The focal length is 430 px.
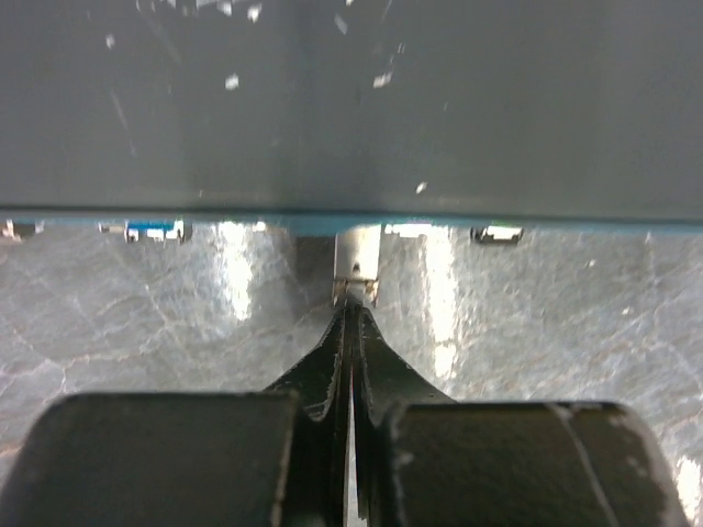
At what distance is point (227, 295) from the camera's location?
5.75 inches

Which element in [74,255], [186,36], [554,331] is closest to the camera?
[186,36]

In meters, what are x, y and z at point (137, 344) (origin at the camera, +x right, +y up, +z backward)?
(-0.076, -0.027, -0.148)

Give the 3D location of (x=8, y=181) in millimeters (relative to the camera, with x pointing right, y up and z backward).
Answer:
(-74, 18, -90)

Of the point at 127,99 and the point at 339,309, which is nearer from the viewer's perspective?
the point at 127,99

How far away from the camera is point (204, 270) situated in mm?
143

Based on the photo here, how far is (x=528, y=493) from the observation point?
0.029m

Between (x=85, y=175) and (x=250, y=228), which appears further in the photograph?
(x=250, y=228)

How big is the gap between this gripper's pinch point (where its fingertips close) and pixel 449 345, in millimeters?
39

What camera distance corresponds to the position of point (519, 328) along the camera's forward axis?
6.29 inches

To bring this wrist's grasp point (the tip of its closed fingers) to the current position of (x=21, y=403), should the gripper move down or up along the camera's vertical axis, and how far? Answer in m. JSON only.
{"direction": "down", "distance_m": 0.030}

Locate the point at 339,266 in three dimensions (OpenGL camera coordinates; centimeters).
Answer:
(-0.6, 0.0, -13.7)

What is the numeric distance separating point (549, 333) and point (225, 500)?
156mm

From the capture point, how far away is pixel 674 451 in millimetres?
184

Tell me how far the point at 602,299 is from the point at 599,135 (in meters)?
0.082

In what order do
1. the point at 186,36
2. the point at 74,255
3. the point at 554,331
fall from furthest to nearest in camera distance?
the point at 554,331 → the point at 74,255 → the point at 186,36

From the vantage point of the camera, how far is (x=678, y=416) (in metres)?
0.179

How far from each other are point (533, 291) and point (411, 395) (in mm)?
97

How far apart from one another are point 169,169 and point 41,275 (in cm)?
8.1

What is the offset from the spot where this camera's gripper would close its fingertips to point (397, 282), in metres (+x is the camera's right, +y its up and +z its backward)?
(0.015, 0.013, -0.001)

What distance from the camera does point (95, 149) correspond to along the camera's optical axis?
90 mm

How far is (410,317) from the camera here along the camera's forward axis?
0.506 feet

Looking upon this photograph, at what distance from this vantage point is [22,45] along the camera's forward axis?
0.083 m

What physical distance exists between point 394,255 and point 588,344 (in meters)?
0.085

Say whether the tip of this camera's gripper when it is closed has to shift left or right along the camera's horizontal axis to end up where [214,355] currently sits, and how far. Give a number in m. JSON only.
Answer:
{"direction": "left", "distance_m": 0.049}

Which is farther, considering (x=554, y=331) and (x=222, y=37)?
(x=554, y=331)

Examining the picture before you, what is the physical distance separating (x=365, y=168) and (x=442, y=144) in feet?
0.059
